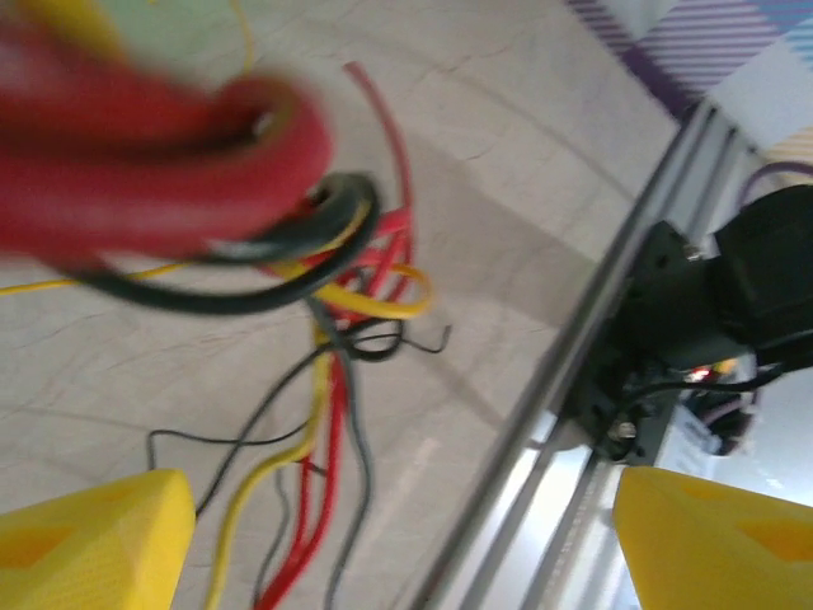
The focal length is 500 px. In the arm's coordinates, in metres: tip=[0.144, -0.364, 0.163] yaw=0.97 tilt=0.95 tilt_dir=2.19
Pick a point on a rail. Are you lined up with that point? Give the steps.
Rail: pixel (554, 370)
Spot straight below the gripper: (255, 512)
Offset right in the picture ≈ 0.171 m
Offset up in the picture ≈ 0.081 m
Picture right, in the arm's axes = (cos(yaw), sin(yaw)) = (cos(0.97), sin(0.97)) = (0.565, 0.825)
Picture up, in the arm's axes = (-sin(yaw), cos(yaw)) = (-0.825, 0.565)
Move = offset right · picture right + offset up · picture up = 0.171 · (0.565, 0.825) + 0.081 · (-0.825, 0.565) = (0.030, 0.187) m
New position = tip + move = (0.144, -0.364) + (0.030, 0.187) = (0.174, -0.177) m
Length of the move = √(0.030² + 0.187²) = 0.189 m
Lined up (within 0.02 m)? 0.189 ≥ 0.02, so no
